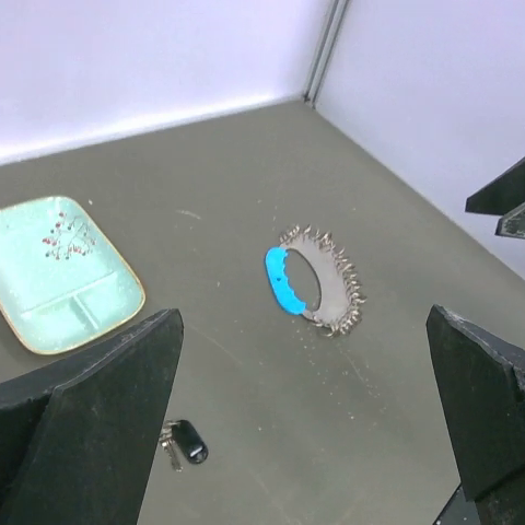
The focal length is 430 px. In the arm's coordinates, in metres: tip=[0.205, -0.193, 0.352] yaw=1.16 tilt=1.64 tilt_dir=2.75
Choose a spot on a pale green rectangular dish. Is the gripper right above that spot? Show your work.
Pale green rectangular dish: pixel (61, 284)
Where the gripper would land: below the picture
Error right in the picture ≈ -0.208 m
Error up in the picture ≈ 0.234 m
Picture right, in the arm's axes = (cos(yaw), sin(yaw)) = (cos(1.16), sin(1.16)) = (0.399, 0.917)
Picture up, in the arm's axes = (-sin(yaw), cos(yaw)) = (-0.917, 0.399)
Move = error right * picture right + error up * picture up = -0.208 * (0.399, 0.917) + 0.234 * (-0.917, 0.399) = (-0.298, -0.097) m
Target = tip + move = (0.205, -0.193) + (-0.298, -0.097) = (-0.093, -0.290) m
Length of the move = sqrt((-0.298)^2 + (-0.097)^2) = 0.313 m
Lined up (within 0.02 m)? 0.313 >= 0.02, so no
